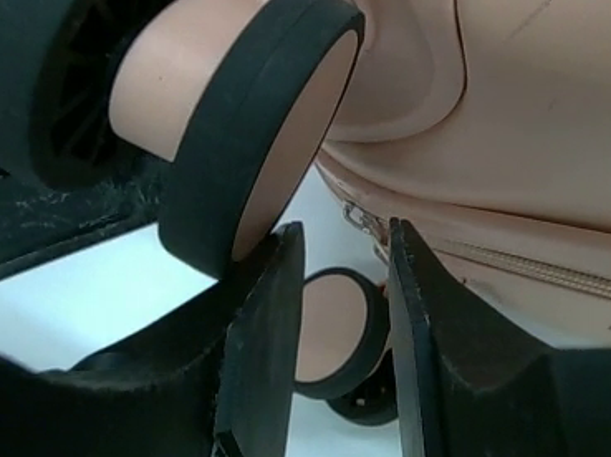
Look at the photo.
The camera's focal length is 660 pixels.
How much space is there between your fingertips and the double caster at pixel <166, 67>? Approx. 6.0 cm
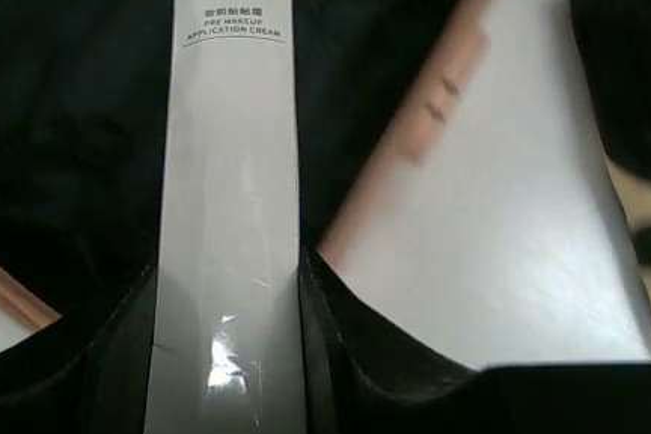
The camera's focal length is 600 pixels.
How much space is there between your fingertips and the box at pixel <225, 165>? Approx. 2.4 cm
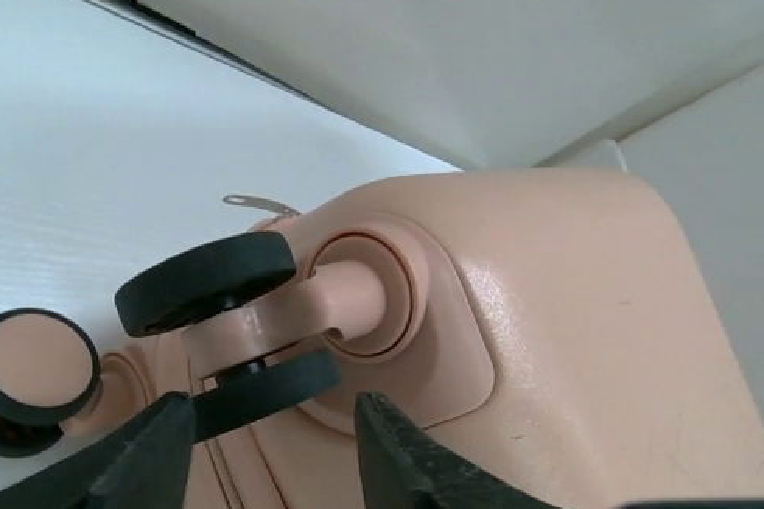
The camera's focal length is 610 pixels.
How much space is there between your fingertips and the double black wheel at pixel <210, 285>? Approx. 3.7 cm
